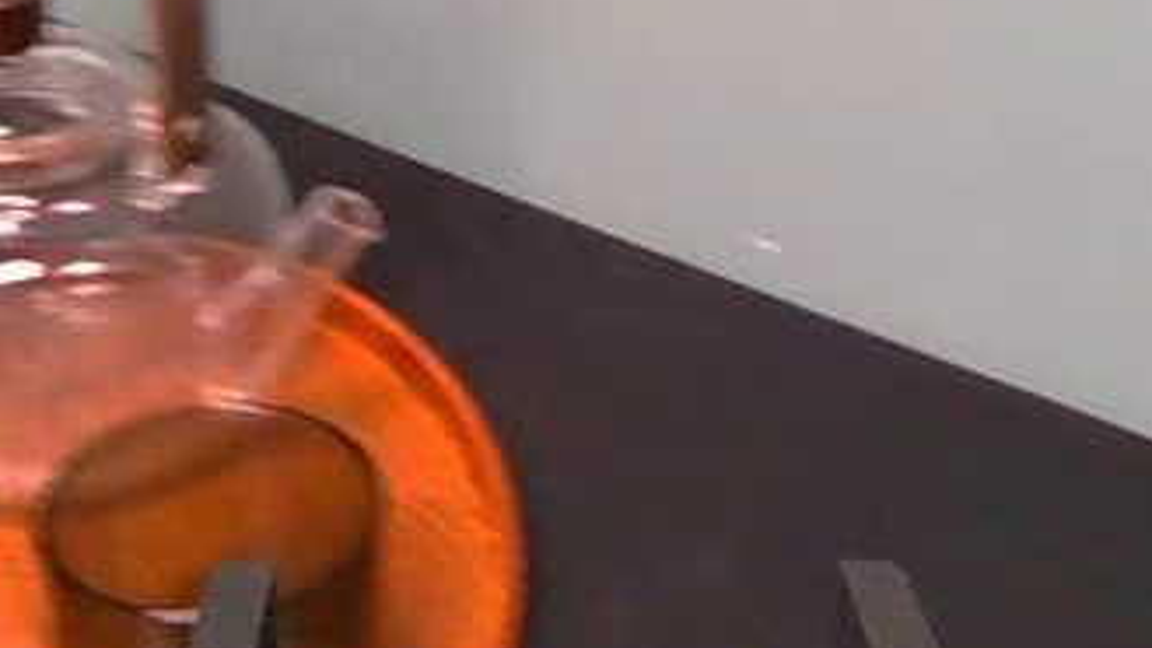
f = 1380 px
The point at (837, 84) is 3.0 in above the table.
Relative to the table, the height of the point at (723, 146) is 1.7 in.
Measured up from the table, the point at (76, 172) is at 3.4 in.
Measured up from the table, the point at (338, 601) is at 2.0 in.
